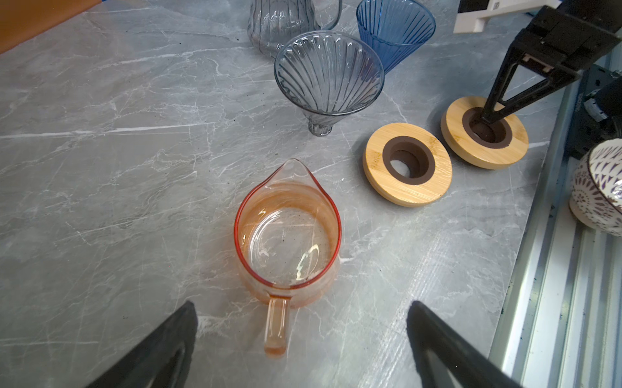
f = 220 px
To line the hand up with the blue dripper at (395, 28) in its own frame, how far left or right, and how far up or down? right by 13.2 cm and up by 13.9 cm
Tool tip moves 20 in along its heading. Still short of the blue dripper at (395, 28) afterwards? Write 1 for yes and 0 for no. 0
